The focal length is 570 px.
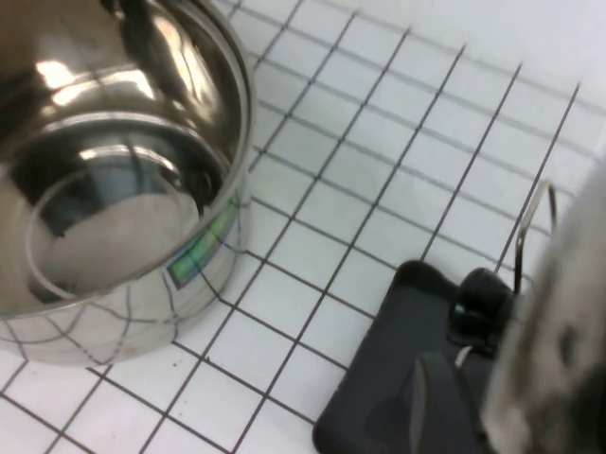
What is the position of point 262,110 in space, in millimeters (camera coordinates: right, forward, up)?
(-32, 485, 109)

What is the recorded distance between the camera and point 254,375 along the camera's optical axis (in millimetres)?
382

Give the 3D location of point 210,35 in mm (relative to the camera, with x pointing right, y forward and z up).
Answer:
(-53, 340, 120)

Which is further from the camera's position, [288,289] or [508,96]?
[508,96]

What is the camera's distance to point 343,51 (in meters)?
0.514

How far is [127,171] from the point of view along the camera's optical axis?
43.9 cm

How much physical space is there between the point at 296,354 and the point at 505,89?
0.956ft

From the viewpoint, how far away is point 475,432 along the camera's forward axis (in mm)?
86

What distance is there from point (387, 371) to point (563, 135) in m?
0.249

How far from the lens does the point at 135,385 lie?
37.8cm

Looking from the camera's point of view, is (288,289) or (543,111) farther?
(543,111)

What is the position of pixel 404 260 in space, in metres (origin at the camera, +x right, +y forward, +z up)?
(0.076, 0.422, -0.016)

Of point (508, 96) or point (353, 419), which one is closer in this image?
point (353, 419)

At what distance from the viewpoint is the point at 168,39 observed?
14.72 inches

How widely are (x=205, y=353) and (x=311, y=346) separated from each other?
71 mm

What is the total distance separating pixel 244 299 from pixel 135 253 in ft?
0.281

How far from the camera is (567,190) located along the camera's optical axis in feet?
1.479

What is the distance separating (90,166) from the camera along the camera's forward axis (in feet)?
1.439

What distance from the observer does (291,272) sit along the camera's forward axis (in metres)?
0.416

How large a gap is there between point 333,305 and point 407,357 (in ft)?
0.201

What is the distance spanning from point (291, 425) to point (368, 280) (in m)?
0.115
